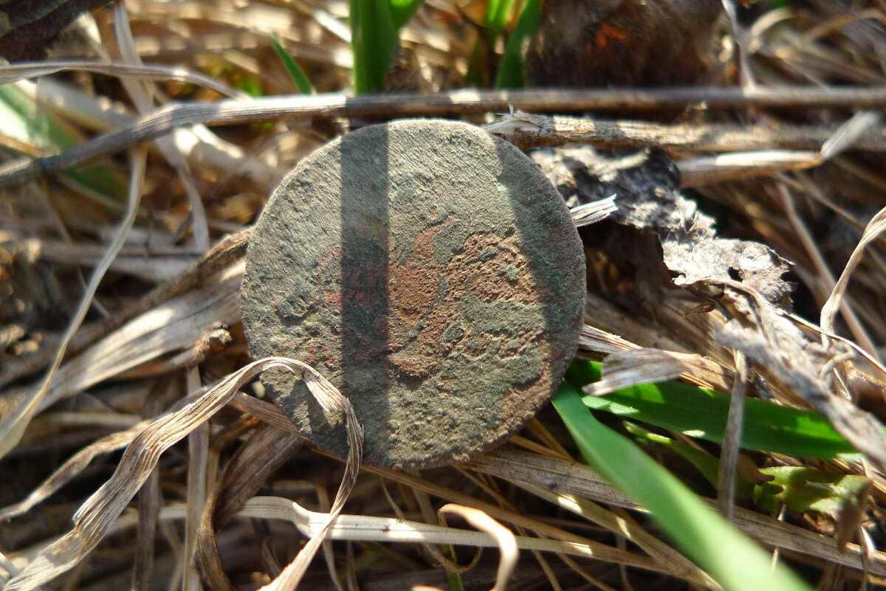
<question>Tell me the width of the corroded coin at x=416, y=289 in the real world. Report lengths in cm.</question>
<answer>2.5 cm</answer>
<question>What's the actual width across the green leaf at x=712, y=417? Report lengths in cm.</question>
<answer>0.4 cm</answer>
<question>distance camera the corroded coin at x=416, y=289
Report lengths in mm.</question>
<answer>50 mm</answer>
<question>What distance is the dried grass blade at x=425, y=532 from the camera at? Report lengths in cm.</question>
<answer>5.1 cm</answer>
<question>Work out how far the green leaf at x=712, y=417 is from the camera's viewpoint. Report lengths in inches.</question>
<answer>2.0 in</answer>
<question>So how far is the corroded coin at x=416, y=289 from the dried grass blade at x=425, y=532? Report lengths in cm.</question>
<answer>1.8 cm</answer>
